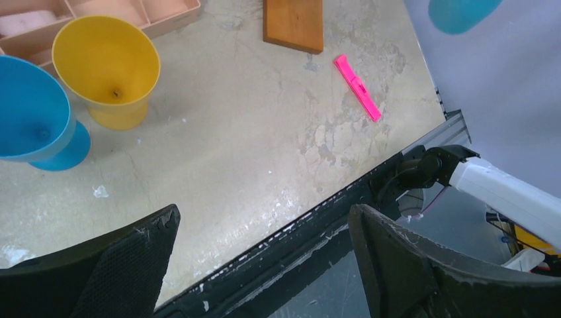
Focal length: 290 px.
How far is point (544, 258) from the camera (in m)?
0.828
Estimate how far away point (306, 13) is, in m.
0.542
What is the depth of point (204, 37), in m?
0.465
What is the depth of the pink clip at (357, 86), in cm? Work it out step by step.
Physical span ≈ 16.0 cm
Edges: (338, 57), (379, 119)
Apparent span = √((379 - 338)² + (119 - 57)²) = 74 px
Distance from the camera = focal length × physical span / apparent span = 290 × 16.0 / 74 = 62.7 cm
